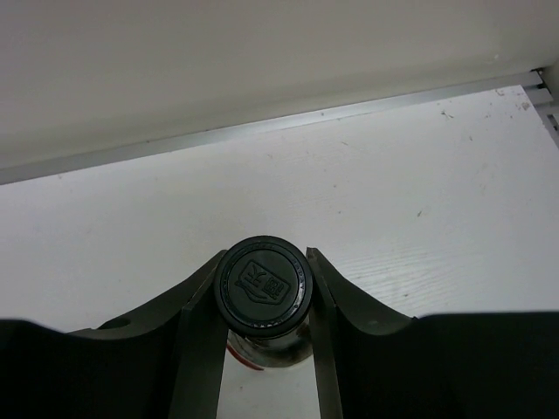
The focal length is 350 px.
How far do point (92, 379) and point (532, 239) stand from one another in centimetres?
43.5

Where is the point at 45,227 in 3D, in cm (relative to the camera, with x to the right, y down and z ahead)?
(-26.3, 1.7, 38.0)

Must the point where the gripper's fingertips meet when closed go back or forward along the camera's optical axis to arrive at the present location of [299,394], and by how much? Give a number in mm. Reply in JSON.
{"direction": "forward", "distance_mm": 164}

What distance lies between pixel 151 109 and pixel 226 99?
8.4cm

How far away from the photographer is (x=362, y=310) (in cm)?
8.0

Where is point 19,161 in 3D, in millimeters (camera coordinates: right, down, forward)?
(-315, -62, 408)

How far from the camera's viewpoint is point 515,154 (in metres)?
0.401

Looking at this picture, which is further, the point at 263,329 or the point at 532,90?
the point at 532,90

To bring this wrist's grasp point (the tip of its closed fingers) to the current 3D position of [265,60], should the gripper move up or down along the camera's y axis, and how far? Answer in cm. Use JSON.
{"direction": "up", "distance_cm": 17.3}

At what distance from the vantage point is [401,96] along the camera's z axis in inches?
17.19

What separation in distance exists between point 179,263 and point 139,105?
0.176 metres

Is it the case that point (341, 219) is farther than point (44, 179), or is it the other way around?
point (44, 179)

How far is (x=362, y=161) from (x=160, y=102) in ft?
0.773

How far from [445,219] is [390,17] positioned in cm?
21.3

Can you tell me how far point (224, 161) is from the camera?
405 millimetres

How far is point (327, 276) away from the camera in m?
0.107

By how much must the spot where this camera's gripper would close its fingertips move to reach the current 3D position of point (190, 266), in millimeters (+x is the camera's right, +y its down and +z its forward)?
(-89, 37, 211)

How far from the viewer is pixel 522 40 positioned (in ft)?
1.285

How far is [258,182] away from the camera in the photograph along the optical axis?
0.394 metres

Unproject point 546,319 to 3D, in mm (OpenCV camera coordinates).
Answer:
(26, 10, 33)

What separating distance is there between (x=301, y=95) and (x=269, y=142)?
0.223 feet

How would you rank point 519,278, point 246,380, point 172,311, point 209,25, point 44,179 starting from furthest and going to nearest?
point 44,179, point 519,278, point 246,380, point 209,25, point 172,311

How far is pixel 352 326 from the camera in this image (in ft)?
0.215

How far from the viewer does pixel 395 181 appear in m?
0.392

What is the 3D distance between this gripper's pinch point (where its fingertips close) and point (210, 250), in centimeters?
22.8

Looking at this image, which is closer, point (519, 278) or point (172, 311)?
point (172, 311)

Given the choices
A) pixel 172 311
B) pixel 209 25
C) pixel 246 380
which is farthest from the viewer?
pixel 246 380
